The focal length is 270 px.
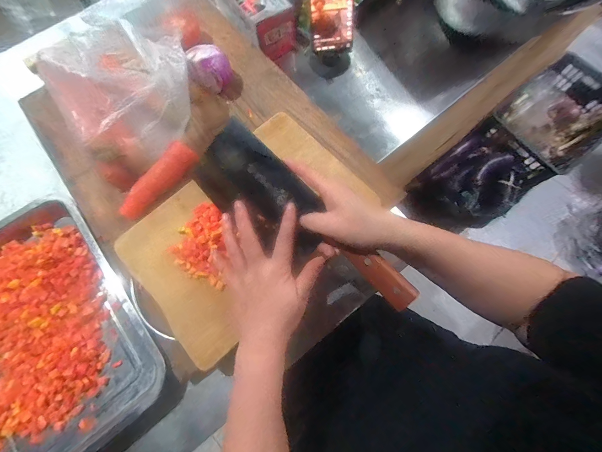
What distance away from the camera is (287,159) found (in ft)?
1.282

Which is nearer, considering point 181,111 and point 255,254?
point 255,254

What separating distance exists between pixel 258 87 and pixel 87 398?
1.651 feet

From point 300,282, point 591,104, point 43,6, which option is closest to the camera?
point 300,282

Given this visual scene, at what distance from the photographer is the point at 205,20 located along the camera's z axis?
0.489m

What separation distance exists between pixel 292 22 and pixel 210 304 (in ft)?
1.663

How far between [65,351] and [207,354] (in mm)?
191

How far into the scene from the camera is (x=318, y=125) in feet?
1.380

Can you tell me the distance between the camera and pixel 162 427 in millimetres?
328

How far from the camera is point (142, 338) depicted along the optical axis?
1.109 ft

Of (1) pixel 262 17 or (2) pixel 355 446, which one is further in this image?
(1) pixel 262 17

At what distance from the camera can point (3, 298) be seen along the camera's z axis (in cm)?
34.9

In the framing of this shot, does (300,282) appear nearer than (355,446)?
Yes

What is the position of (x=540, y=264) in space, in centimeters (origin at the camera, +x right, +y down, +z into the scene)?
(25.5, 4.1, 28.6)

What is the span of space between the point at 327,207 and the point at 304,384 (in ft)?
0.919

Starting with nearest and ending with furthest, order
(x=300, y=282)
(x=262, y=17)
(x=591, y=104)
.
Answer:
(x=300, y=282), (x=262, y=17), (x=591, y=104)

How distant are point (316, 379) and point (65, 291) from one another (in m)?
0.374

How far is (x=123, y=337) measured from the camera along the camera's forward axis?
14.35 inches

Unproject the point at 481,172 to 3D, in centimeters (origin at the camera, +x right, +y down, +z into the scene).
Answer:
(67.8, -20.0, 100.8)

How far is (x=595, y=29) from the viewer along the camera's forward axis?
1515 millimetres

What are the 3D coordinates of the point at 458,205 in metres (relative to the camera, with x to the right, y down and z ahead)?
(0.589, -0.076, 1.006)

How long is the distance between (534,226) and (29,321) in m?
1.640

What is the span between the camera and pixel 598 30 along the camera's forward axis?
1532mm
